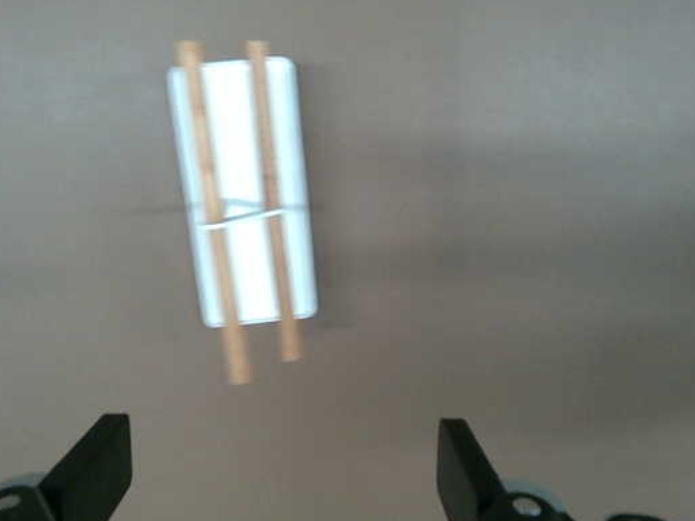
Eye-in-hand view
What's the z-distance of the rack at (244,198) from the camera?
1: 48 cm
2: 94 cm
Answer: 1: 48 cm
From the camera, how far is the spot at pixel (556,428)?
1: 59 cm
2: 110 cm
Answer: 1: 59 cm
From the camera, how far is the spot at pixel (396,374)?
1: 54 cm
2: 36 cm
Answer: 1: 54 cm
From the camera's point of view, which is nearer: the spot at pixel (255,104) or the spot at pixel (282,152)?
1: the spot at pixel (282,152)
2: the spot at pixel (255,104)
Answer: 2: the spot at pixel (255,104)
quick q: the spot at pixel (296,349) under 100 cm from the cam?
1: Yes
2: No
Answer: 1: Yes
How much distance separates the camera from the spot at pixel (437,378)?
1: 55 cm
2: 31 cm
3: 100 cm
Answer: 1: 55 cm
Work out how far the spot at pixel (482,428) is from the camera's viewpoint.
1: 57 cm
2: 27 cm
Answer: 1: 57 cm
